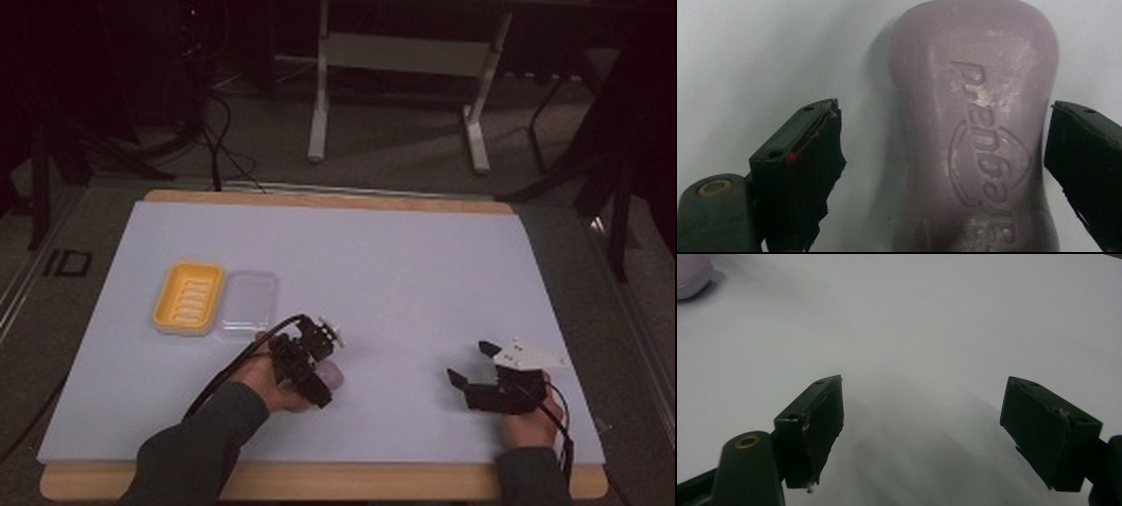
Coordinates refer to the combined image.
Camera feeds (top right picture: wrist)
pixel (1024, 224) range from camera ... 82 mm
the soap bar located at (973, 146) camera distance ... 81 mm
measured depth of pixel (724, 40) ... 113 mm
